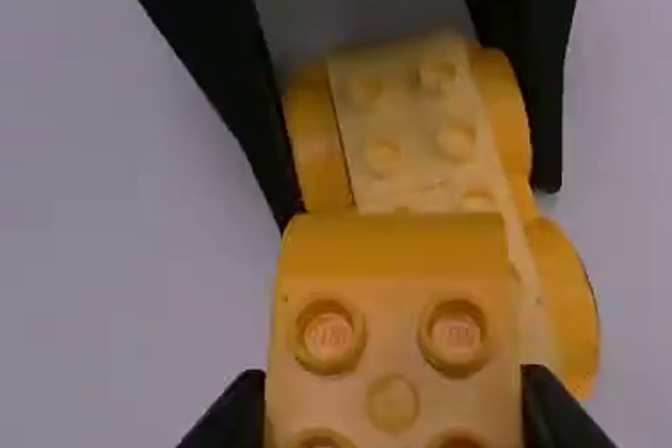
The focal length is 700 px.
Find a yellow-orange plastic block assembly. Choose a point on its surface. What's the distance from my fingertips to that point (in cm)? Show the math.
Where the fingertips would meet: at (402, 407), depth ≈ 9.5 cm
Yellow-orange plastic block assembly: at (392, 393), depth ≈ 8.6 cm
Forward = object depth - fingertip depth = 8.6 - 9.5 = -0.9 cm
Right of the fingertips ≈ -0.1 cm
Down from the fingertips ≈ -0.5 cm
Straight-line distance = √(forward² + right² + down²) = √((-0.9)² + (-0.1)² + (-0.5)²) = 1.0 cm
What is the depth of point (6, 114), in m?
0.199
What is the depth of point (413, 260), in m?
0.094
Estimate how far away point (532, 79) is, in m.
0.161
